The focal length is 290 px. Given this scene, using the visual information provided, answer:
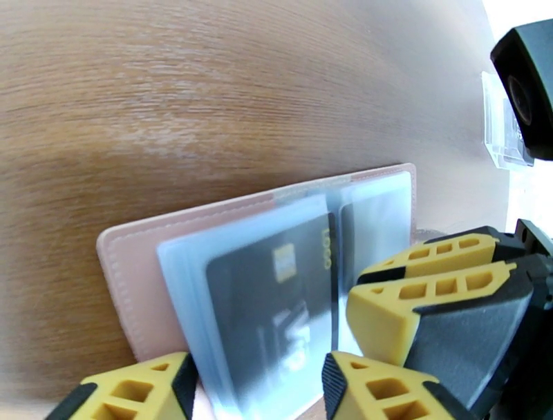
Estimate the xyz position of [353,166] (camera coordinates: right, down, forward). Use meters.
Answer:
(0.040, -0.023, 0.124)

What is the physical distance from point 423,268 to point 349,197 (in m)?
0.044

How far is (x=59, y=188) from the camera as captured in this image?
0.216ft

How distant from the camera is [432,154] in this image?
16.5 cm

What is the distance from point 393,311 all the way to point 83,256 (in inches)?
3.72

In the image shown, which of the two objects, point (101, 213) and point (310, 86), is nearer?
point (101, 213)

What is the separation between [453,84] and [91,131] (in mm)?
257

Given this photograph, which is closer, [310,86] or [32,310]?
[32,310]

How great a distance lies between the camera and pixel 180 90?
0.264 ft

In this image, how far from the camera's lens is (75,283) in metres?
0.071

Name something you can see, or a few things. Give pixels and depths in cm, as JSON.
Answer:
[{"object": "stiff dark card", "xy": [276, 311], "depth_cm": 10.0}]

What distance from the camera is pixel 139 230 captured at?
8.0 cm

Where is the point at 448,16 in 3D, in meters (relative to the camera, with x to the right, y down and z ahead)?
(0.186, -0.202, 0.182)

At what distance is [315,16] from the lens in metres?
0.102

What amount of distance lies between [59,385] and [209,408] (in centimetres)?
5.9

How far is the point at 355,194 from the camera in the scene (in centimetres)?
12.1

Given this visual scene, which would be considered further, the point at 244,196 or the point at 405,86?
the point at 405,86

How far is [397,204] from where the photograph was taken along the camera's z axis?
14.1 centimetres
